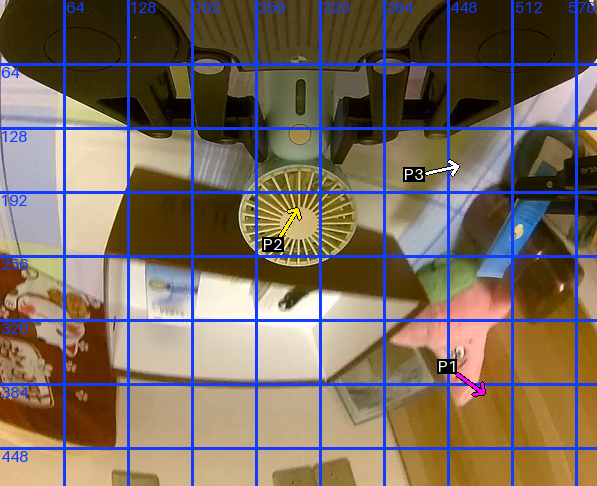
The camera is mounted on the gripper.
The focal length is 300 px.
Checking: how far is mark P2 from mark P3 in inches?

12.2

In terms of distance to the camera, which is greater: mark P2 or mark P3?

mark P3

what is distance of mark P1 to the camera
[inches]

16.9

